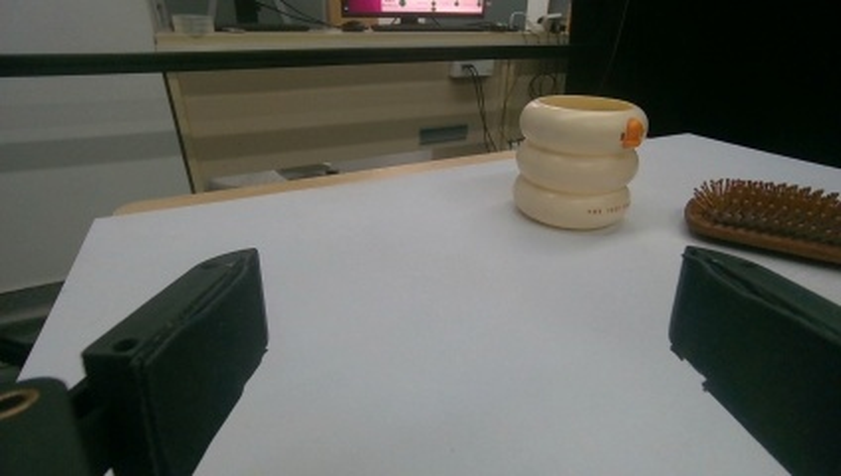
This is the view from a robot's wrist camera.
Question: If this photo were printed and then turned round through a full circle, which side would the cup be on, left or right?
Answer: right

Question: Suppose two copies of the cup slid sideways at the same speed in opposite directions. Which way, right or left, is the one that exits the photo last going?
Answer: left

